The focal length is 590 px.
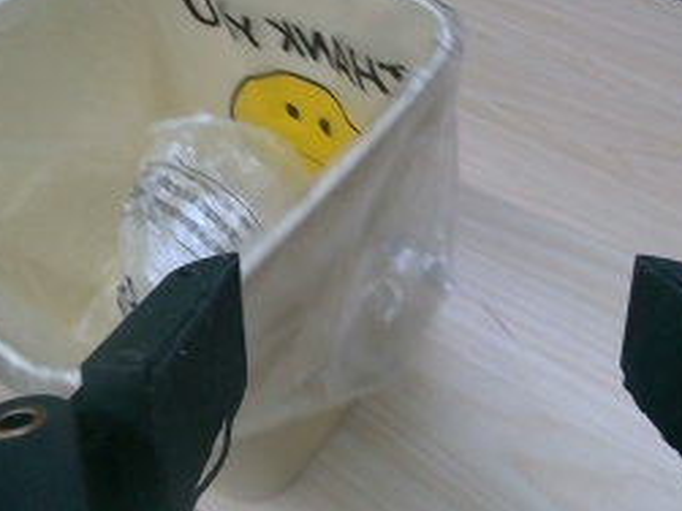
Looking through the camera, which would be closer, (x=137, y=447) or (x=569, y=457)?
(x=137, y=447)

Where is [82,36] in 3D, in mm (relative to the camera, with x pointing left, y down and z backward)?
(106, -90, -250)

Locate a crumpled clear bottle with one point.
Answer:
[194,199]

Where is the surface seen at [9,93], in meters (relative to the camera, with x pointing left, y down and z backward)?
(0.127, -0.062, -0.235)

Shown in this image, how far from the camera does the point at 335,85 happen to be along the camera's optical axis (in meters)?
0.24

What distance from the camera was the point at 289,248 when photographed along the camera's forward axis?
0.475 feet

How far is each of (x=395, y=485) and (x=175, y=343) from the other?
0.19m

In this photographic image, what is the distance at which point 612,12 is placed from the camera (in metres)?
0.41

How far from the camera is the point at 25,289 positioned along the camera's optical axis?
26.9cm

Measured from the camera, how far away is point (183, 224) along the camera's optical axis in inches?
8.38

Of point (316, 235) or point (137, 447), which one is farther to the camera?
point (316, 235)

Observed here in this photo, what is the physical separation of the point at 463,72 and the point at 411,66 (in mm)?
201

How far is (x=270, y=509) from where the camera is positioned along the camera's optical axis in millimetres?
243

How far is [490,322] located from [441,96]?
0.455 ft

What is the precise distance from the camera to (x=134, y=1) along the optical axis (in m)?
0.26

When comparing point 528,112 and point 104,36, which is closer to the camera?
point 104,36

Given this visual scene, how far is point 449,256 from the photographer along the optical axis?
299 mm
